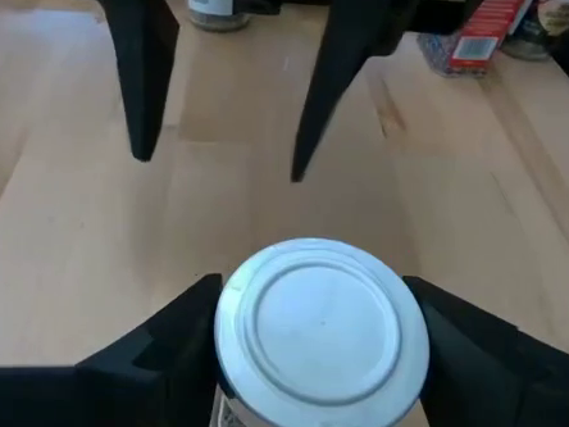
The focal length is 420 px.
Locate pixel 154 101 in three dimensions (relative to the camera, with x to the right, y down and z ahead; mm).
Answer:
(-51, -43, 160)

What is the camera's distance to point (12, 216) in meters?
0.216

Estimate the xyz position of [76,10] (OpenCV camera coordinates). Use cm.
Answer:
(-18.2, -17.7, 35.6)

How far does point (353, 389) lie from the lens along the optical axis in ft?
0.241

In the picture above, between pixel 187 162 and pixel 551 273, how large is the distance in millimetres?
219

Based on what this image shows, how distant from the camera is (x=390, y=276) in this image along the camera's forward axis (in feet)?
0.295

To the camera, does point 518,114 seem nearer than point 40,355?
No

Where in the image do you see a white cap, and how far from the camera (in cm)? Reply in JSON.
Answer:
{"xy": [322, 341], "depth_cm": 7.8}

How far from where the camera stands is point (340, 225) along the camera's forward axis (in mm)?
239

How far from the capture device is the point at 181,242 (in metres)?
0.218

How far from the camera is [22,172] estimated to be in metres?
0.236

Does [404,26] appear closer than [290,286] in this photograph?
No

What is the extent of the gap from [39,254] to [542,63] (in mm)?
427

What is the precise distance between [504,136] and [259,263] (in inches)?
11.19

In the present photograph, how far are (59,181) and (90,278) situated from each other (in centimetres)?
7.2

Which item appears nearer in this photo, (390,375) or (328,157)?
(390,375)

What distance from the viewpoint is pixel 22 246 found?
0.673 ft

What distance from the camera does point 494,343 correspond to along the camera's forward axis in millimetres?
70
